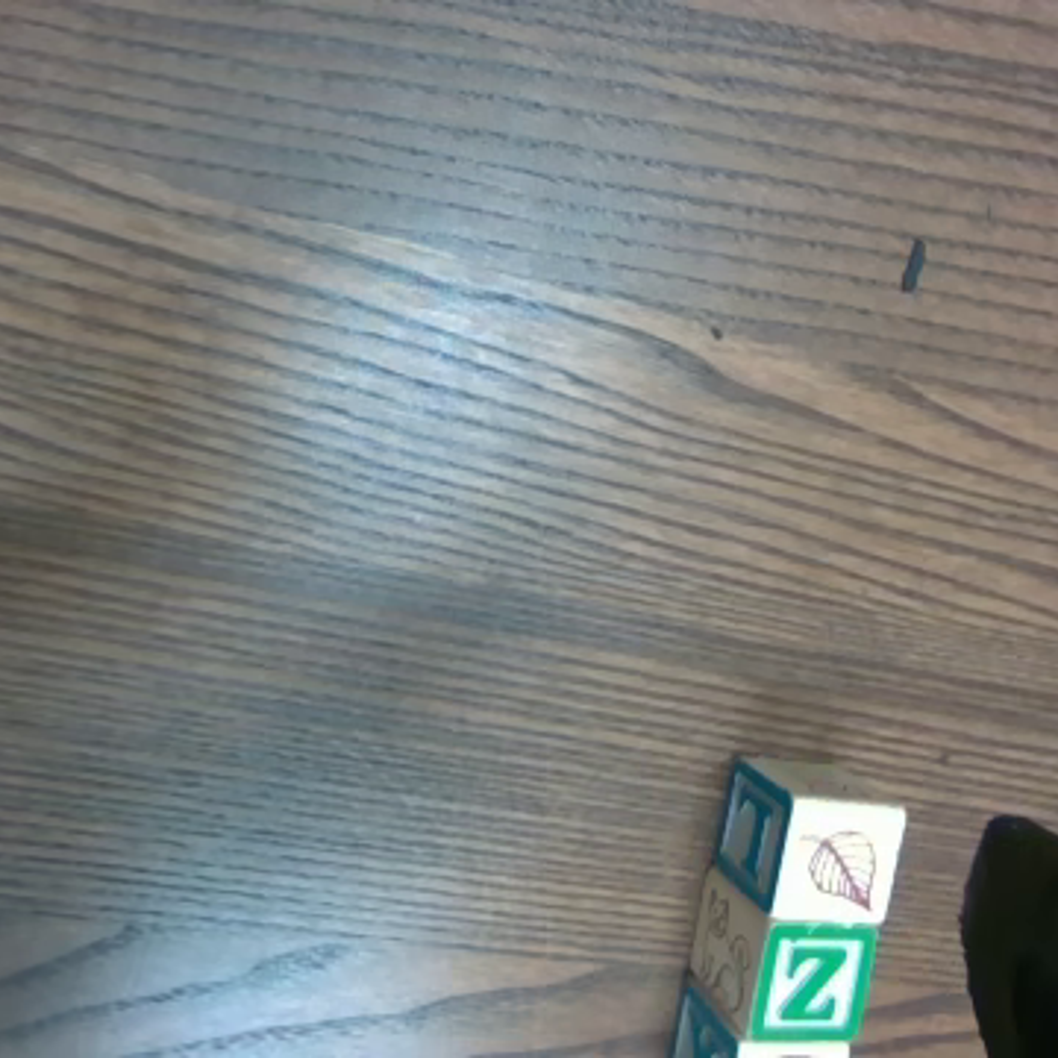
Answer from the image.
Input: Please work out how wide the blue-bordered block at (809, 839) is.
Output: 4 cm
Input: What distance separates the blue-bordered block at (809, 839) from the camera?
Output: 22 cm
